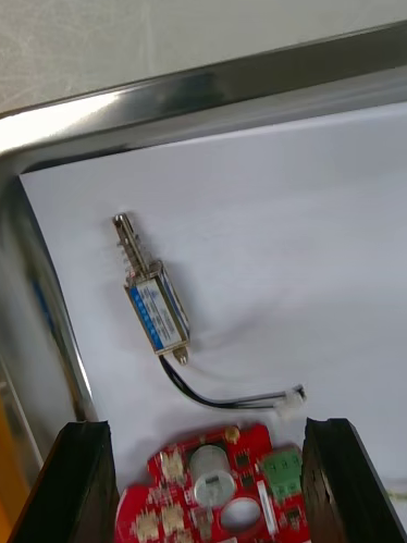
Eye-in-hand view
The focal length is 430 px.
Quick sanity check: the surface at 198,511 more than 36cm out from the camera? Nope.
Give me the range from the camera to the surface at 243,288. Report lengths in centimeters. 16.8
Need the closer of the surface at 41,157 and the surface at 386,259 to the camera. surface at 41,157
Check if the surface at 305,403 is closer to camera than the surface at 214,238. Nope.
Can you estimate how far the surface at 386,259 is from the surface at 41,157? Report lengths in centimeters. 13.1
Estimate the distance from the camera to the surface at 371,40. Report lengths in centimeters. 11.5
